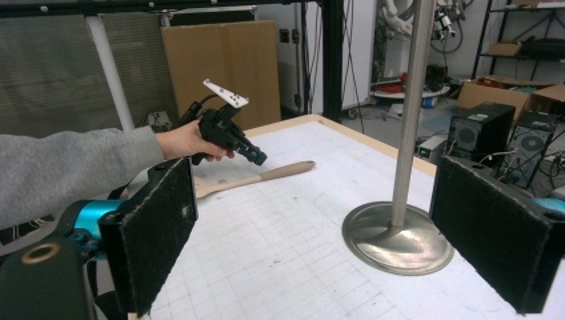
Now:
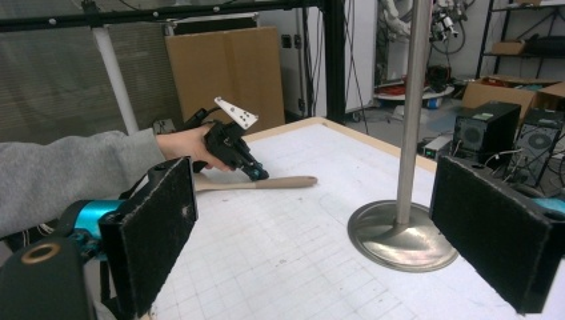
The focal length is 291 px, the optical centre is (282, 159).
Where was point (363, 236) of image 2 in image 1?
[357, 238]
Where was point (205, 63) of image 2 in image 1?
[202, 55]
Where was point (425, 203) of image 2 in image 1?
[421, 205]
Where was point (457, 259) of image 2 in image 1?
[451, 263]
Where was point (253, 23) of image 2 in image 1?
[251, 16]
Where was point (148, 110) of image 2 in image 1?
[142, 101]
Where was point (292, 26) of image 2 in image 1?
[290, 20]
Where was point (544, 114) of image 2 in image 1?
[537, 116]
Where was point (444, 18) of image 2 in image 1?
[442, 16]
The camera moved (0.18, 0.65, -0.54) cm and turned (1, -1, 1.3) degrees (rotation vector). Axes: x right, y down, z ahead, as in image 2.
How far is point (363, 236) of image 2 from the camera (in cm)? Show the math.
In image 1: (357, 238)
Lens distortion: small
Without the rotation = (357, 238) rotated by (-1, 1, -1.3) degrees = (365, 242)
Shift in y = 242 - 236 = 6 px, too small to triangulate
Estimated depth ≈ 39.7 cm
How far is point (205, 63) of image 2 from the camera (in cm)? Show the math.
In image 1: (202, 55)
Lens distortion: small
Without the rotation = (202, 55) rotated by (-1, 1, -1.3) degrees = (206, 63)
Shift in x = 206 - 205 = 1 px, too small to triangulate
Estimated depth ≈ 195.7 cm
